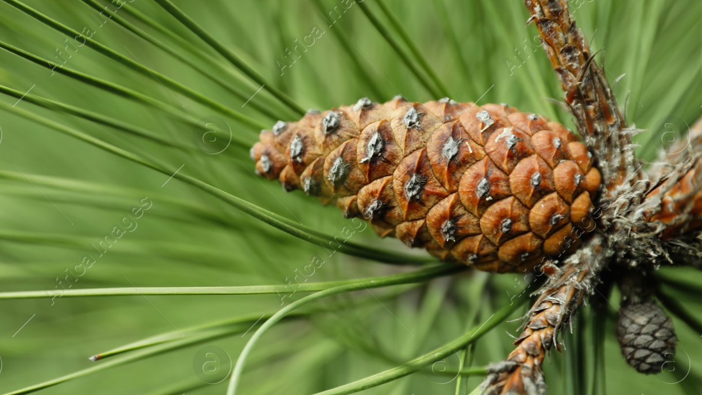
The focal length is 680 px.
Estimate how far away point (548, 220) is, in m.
0.124
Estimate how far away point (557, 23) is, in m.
0.124
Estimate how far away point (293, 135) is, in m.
0.136
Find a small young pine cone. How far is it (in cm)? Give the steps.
Position in the image: (444, 177)
Opposite edges: (256, 144), (592, 205)
Apparent span = √((592 - 256)² + (205 - 144)²) = 341 px
Physical span ≈ 6.4 cm
Depth = focal length · physical span / apparent span = 680 · 6.4 / 341 = 12.8 cm
